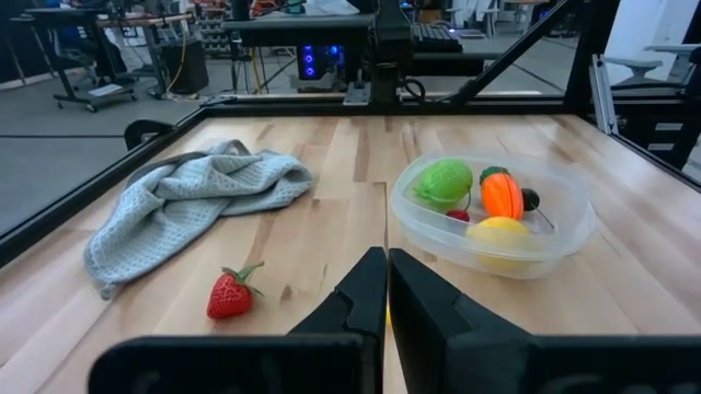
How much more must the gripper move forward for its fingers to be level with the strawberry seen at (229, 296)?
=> 0.130 metres
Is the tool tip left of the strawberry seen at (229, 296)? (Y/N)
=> N
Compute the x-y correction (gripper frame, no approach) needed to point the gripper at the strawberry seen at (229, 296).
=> left 0.104 metres; down 0.104 metres
